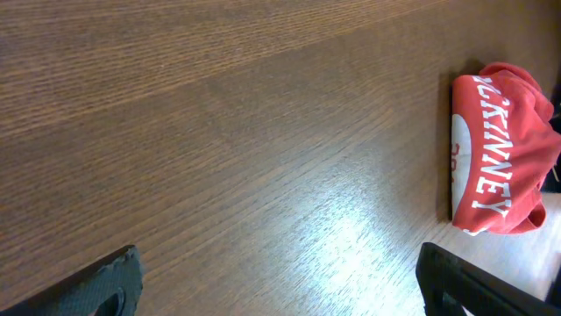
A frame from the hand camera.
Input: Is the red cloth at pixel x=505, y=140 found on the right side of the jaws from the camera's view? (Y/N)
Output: Y.
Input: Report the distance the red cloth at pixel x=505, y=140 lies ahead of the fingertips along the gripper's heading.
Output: I'd say 10.5 in.
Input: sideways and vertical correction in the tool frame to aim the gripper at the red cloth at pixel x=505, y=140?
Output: Go 11.4 in right and 2.6 in down.
